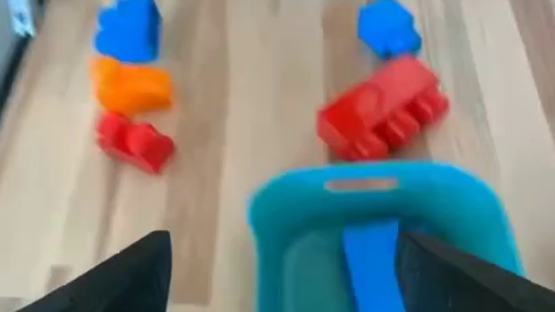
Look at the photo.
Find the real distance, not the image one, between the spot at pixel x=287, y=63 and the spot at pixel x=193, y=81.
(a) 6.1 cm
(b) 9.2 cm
(b)
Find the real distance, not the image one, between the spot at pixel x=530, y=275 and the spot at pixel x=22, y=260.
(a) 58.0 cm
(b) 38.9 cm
(b)
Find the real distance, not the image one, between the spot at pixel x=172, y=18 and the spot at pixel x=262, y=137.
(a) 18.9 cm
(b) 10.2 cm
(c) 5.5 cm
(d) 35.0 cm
(a)
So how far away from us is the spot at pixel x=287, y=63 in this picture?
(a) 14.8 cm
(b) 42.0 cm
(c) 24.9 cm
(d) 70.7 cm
(b)
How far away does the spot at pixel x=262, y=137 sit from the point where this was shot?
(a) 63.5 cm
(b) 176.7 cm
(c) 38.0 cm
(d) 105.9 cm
(c)
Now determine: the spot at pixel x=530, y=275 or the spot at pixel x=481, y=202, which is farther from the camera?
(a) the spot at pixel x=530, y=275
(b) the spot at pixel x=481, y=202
(a)
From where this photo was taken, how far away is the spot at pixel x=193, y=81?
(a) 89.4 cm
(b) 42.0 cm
(b)
